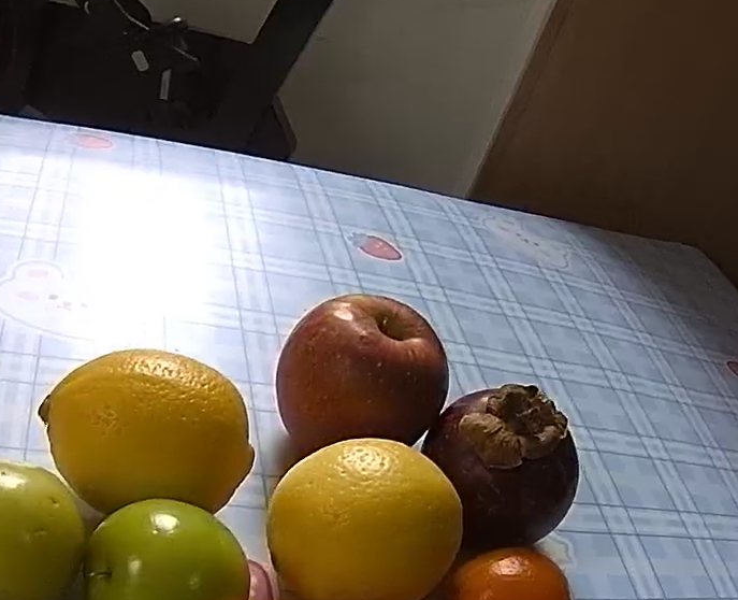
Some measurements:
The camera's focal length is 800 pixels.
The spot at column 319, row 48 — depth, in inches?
approximately 50.0 inches
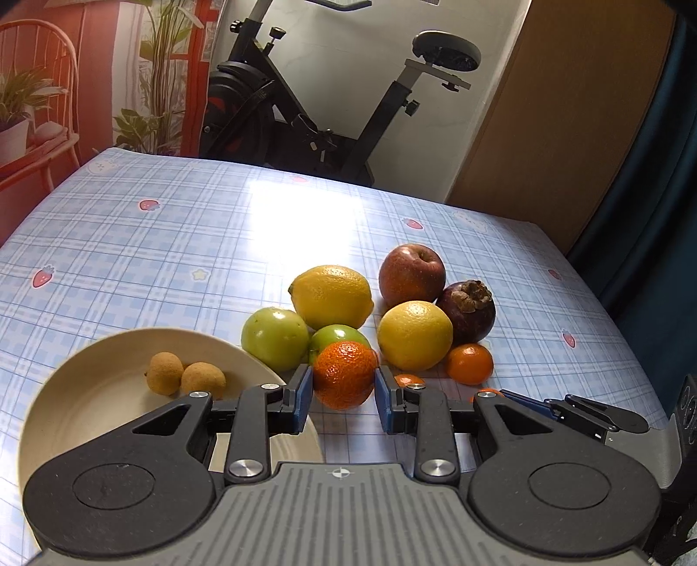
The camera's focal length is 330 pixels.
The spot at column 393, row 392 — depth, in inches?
approximately 4.5 inches
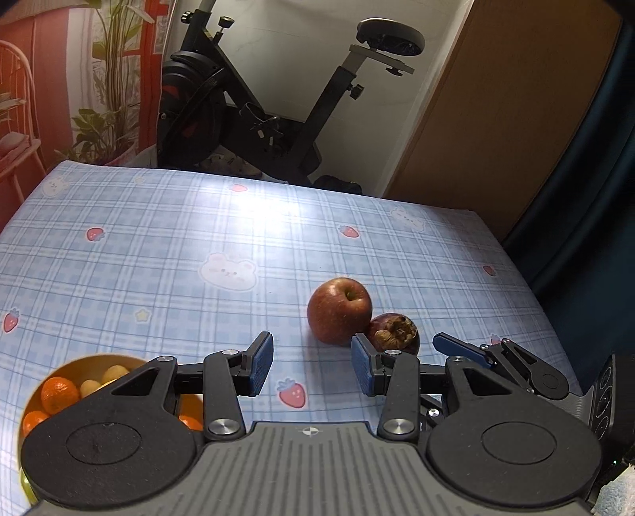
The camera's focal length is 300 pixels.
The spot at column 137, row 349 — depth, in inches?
approximately 9.3 inches
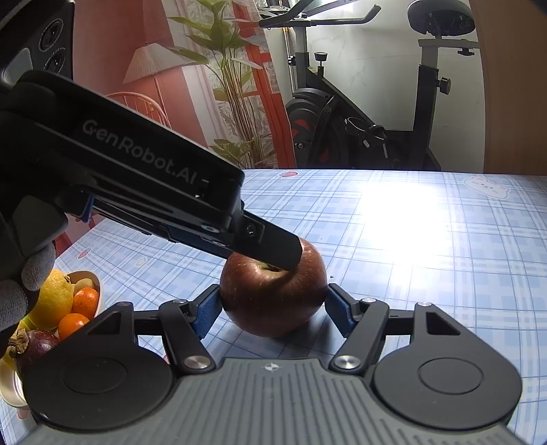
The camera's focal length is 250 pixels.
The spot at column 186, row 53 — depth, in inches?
approximately 29.3 inches
